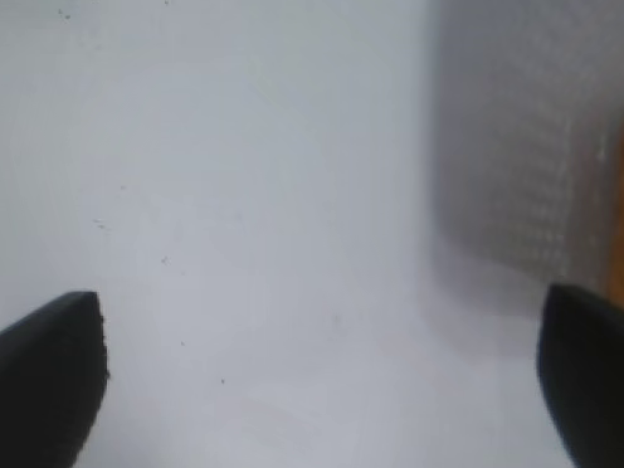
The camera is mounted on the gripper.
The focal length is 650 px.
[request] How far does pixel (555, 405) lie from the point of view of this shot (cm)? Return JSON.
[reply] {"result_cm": 12.0}
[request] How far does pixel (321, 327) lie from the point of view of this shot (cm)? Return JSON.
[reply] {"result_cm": 32.2}
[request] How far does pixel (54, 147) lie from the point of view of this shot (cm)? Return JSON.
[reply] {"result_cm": 28.8}
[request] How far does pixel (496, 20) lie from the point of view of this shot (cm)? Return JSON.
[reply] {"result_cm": 28.0}
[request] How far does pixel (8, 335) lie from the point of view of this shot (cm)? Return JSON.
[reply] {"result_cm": 10.3}
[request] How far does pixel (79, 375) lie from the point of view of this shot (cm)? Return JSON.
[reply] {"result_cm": 11.6}
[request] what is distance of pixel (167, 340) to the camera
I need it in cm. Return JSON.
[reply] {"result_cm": 32.0}
